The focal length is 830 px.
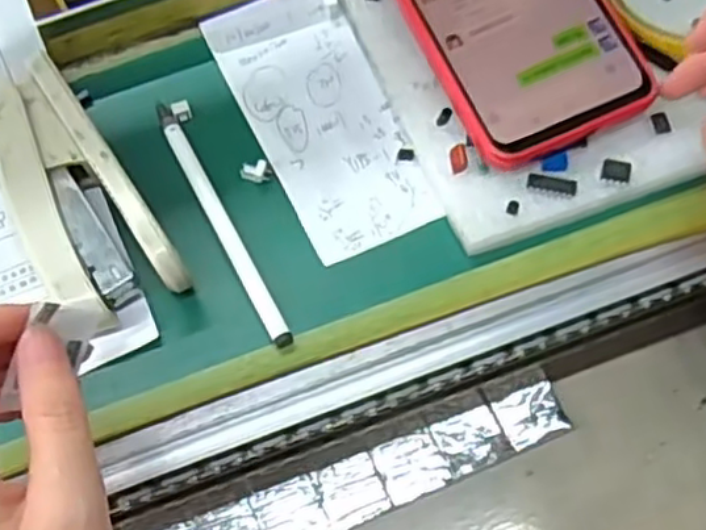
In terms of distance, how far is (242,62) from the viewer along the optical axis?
15.23 inches

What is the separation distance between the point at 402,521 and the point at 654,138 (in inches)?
8.30

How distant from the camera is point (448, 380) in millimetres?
340

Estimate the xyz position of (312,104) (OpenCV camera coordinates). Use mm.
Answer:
(-19, -71, 378)

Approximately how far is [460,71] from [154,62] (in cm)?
14.0

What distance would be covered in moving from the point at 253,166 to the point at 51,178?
84 mm

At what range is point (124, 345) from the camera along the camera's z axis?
0.324m

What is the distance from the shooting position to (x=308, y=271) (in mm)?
341

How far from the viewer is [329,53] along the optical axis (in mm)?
391

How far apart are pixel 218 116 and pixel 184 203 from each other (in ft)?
0.155

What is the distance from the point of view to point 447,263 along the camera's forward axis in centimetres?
34.0

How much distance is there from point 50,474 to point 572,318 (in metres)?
0.218

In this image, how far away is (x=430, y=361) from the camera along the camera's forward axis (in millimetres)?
335

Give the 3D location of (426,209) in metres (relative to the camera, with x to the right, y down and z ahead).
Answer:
(0.030, -0.022, 0.355)

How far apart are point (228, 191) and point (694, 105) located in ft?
0.640

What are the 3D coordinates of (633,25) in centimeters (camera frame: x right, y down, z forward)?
(11.5, -9.8, 36.6)

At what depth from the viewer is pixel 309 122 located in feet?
1.226

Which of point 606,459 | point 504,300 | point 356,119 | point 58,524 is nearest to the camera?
point 58,524

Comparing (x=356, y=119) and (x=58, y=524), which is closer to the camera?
(x=58, y=524)

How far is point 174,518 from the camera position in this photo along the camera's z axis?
40.2 cm

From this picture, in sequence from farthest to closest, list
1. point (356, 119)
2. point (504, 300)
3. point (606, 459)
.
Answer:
point (606, 459), point (356, 119), point (504, 300)

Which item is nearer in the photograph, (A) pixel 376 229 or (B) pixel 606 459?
(A) pixel 376 229

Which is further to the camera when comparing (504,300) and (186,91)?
(186,91)
